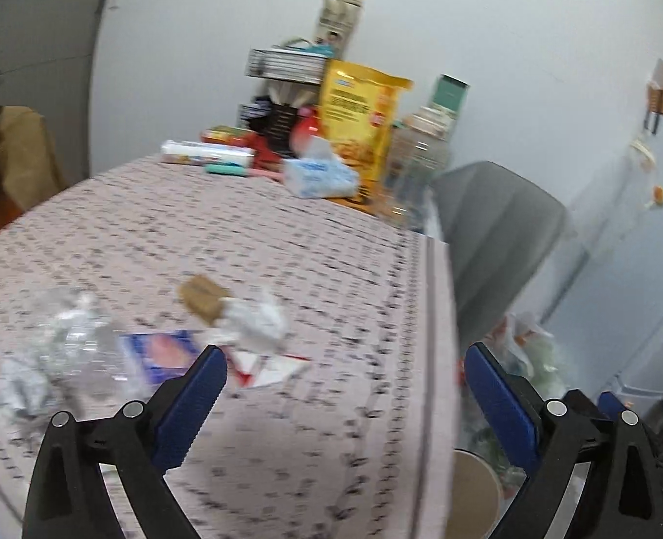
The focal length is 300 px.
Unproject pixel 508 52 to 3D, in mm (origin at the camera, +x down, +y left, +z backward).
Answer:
(-684, -553, -632)

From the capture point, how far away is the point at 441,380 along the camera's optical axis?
281 mm

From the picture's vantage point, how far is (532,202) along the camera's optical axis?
64.2cm

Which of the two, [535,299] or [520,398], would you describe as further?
[535,299]

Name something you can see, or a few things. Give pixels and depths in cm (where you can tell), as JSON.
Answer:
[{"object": "fridge", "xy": [660, 243]}, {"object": "tissue pack", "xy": [320, 177], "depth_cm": 53.2}, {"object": "patterned tablecloth", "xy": [295, 253], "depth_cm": 39.7}, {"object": "yellow bag", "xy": [359, 121], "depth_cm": 63.9}]

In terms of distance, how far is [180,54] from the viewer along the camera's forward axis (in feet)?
2.946

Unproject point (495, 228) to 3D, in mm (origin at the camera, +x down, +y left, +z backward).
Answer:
(-116, -463, -750)

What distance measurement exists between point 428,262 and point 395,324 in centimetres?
17.8

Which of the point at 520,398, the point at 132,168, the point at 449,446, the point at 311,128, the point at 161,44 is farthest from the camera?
the point at 161,44

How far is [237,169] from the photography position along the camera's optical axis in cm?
55.7

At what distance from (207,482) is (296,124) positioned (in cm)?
84.4

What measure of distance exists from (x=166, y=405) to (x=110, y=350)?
0.158 m

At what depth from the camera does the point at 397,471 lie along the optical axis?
19.2cm

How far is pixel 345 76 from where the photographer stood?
60.1cm

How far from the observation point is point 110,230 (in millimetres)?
331

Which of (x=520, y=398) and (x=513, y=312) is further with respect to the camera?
(x=513, y=312)

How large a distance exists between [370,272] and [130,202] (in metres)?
0.395

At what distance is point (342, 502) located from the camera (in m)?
0.165
